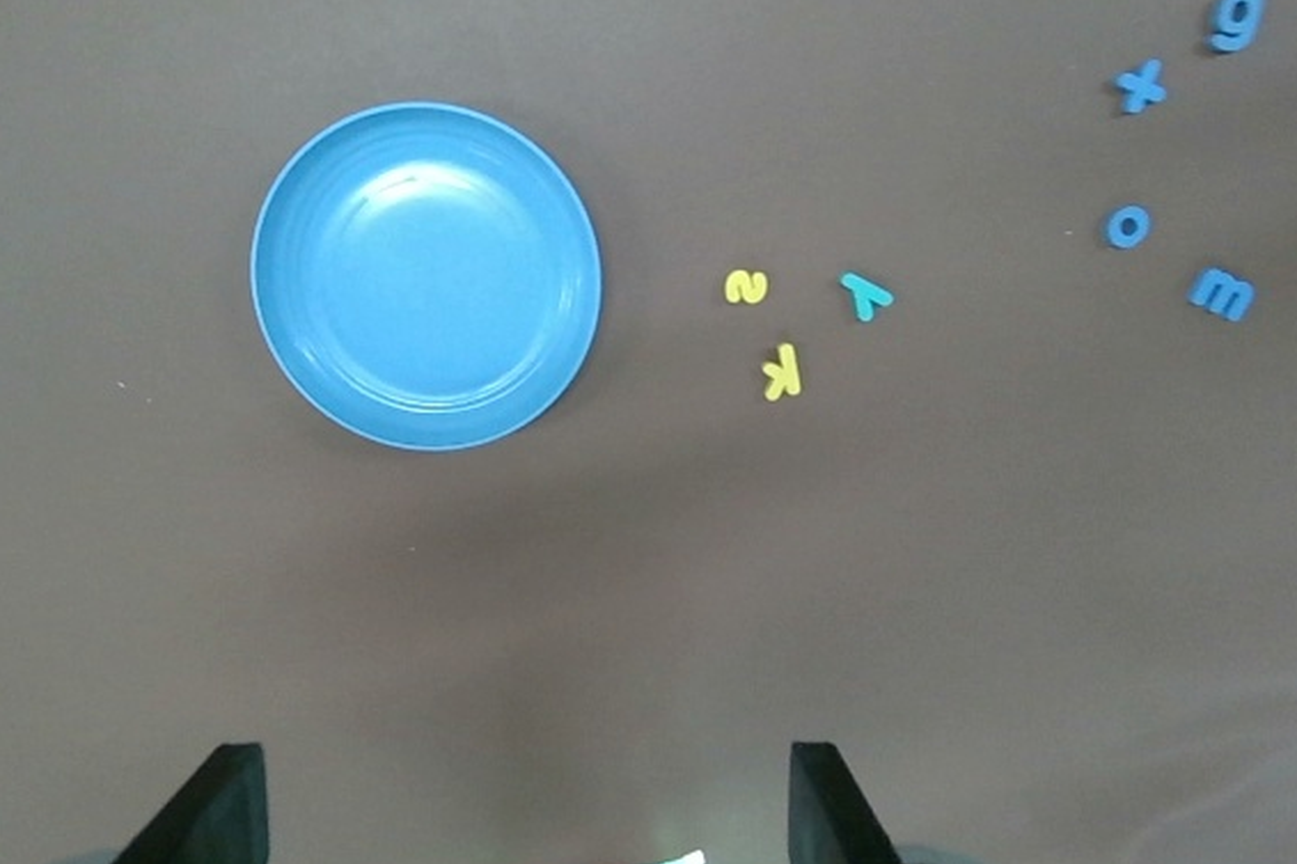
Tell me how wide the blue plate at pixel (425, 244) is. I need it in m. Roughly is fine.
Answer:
Roughly 0.20 m.
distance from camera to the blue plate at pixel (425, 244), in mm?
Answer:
Around 517 mm.
